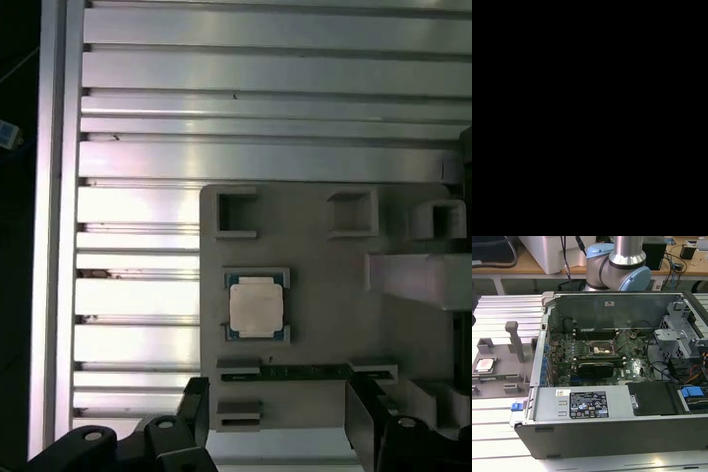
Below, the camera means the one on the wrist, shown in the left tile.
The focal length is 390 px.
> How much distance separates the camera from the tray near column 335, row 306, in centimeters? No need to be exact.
Approximately 33 cm.
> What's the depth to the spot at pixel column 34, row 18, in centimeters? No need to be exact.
Approximately 119 cm.
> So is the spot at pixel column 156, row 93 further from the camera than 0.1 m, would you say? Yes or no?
Yes.
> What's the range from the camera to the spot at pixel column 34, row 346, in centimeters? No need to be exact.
Approximately 33 cm.
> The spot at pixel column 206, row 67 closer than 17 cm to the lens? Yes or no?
No.
